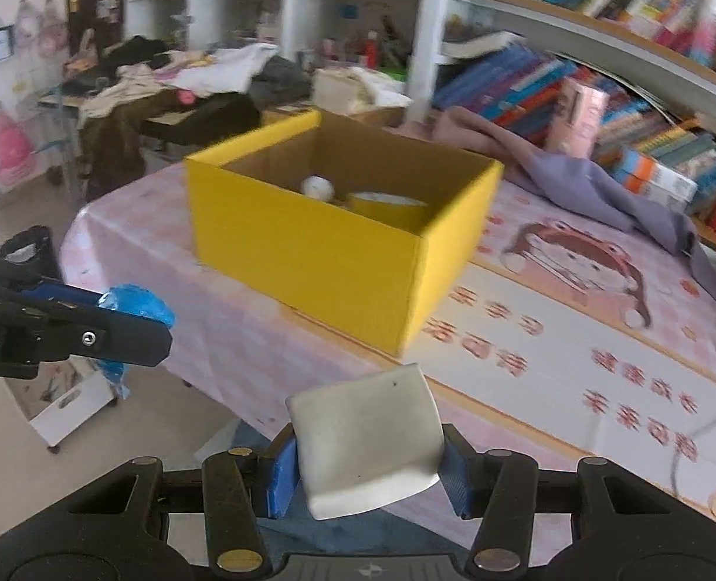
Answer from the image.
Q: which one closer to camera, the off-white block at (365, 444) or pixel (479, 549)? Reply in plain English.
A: Looks like pixel (479, 549).
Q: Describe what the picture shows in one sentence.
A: A gripper holds an off-white object in front of a table with a pink patterned cover, where an open yellow box sits near shelves of books.
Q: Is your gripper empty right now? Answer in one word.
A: No
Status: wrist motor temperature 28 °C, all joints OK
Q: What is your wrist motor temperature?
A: It is 28 °C.
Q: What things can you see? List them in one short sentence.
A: I can see a yellow box, an off-white block, a table with a patterned cover, books on shelves, a purple cloth and a pile of clothes.
